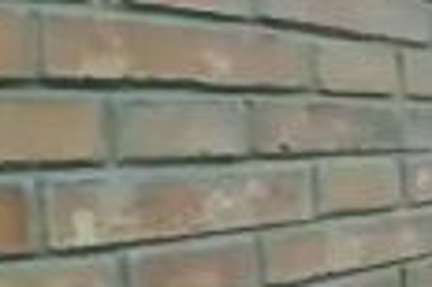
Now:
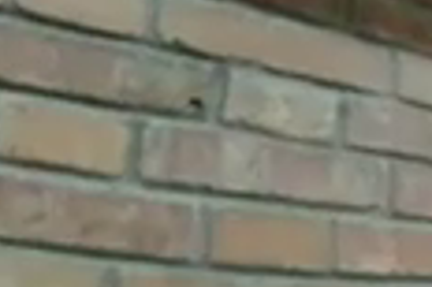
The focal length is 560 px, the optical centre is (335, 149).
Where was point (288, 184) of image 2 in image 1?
out of view
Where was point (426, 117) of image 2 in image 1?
out of view
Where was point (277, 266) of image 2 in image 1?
out of view
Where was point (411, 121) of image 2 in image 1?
out of view
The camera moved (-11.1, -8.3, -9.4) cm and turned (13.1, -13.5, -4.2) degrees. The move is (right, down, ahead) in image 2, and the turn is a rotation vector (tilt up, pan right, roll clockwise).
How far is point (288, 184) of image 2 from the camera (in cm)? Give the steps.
Same point in image 1: out of view, so can't triangulate
Depth ≈ 48.4 cm
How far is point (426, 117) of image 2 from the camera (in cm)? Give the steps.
Same point in image 1: out of view, so can't triangulate
Depth ≈ 56.4 cm
